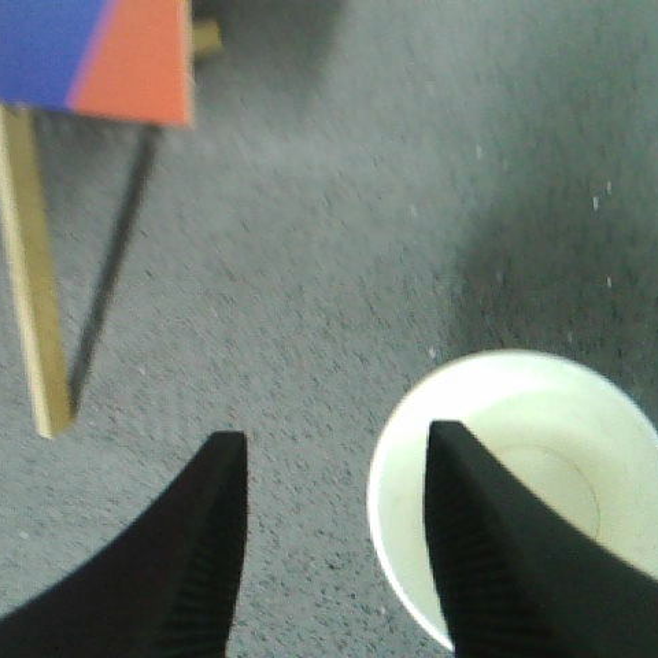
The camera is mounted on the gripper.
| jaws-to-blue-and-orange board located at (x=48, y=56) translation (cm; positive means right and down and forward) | -11.1, -6.2, +19.3 |
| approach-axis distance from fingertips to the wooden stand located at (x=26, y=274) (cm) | 21.8 |
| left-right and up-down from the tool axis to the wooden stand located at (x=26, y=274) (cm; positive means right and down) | -14.7, +4.0 |
